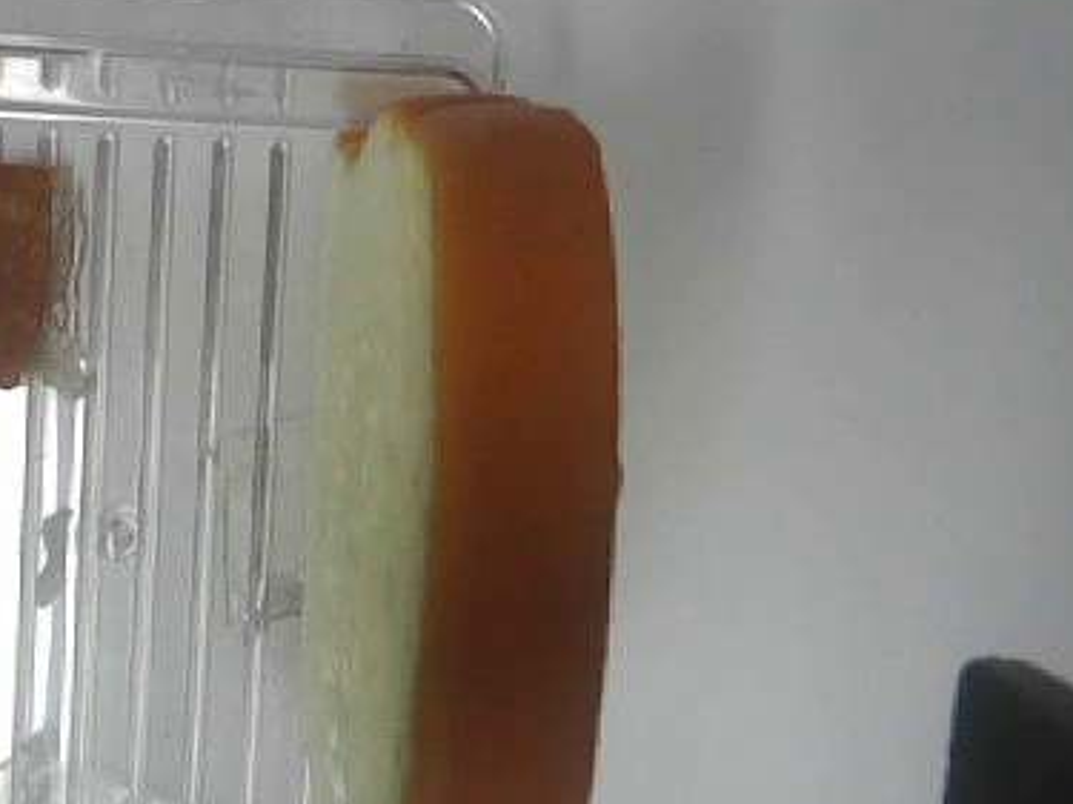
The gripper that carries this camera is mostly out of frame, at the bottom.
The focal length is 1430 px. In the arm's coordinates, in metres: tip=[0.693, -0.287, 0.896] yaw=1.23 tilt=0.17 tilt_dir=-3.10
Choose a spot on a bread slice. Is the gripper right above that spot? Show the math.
Bread slice: at (464, 505)
Going straight down, the gripper lands at: (389, 682)
Gap right in the picture ≈ 0.008 m
Gap up in the picture ≈ 0.018 m
Picture right, in the arm's axes = (cos(yaw), sin(yaw)) = (cos(1.23), sin(1.23)) = (0.334, 0.942)
Picture up, in the arm's axes = (-sin(yaw), cos(yaw)) = (-0.942, 0.334)
Move = gap right × picture right + gap up × picture up = 0.008 × (0.334, 0.942) + 0.018 × (-0.942, 0.334) = (-0.014, 0.014) m
New position = tip + move = (0.693, -0.287) + (-0.014, 0.014) = (0.679, -0.273) m
Distance to move = √((-0.014)² + 0.014²) = 0.01980 m
Lined up (within 0.02 m)? 0.01980 < 0.02, so yes
